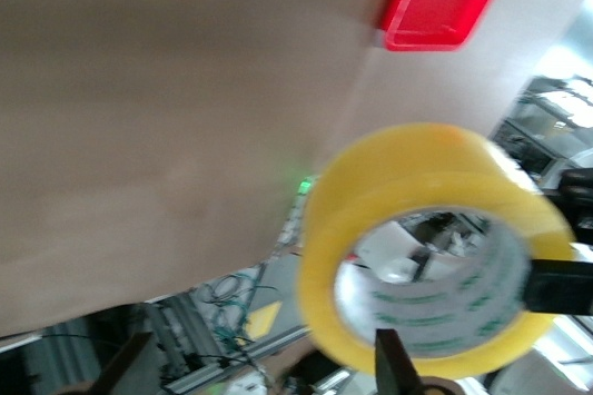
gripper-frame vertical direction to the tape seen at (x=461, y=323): Down.
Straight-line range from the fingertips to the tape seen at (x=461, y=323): 16.4 centimetres.
